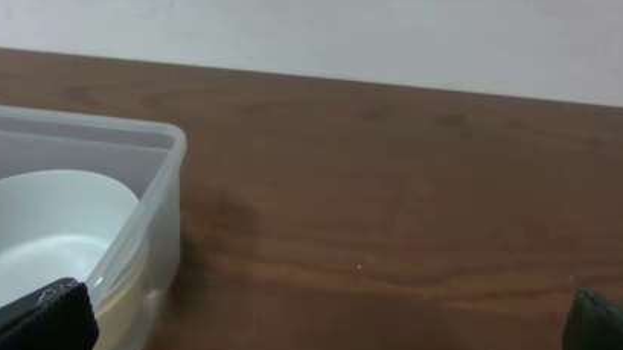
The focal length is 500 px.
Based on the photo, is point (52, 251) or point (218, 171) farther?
point (218, 171)

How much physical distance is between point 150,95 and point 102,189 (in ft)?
0.884

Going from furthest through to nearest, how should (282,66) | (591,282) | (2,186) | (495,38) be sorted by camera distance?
(282,66) > (495,38) > (591,282) > (2,186)

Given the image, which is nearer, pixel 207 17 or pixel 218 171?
pixel 218 171

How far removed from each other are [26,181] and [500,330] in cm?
29.9

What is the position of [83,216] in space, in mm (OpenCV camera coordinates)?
(-138, 25, 303)

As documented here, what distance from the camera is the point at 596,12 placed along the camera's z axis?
20.63 inches

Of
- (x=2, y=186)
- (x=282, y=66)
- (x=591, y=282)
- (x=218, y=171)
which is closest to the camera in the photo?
(x=2, y=186)

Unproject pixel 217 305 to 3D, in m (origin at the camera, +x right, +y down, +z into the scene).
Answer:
(-0.058, 0.080, 0.313)

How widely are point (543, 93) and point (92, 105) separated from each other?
0.512m

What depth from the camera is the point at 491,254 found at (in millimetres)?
361

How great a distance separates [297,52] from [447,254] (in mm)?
324

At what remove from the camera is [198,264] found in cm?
34.1

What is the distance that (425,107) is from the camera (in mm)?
556

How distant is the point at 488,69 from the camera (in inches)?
22.49

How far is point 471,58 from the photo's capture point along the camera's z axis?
1.858 ft

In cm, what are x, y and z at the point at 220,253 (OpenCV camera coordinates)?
(-6.3, 5.4, 35.0)

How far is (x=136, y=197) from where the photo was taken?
12.19 inches

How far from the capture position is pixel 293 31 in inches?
22.43

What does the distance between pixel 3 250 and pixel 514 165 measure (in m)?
0.413

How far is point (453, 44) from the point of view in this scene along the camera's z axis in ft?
1.833

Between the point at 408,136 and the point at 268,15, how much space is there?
0.216m

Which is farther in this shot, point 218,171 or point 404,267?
point 218,171
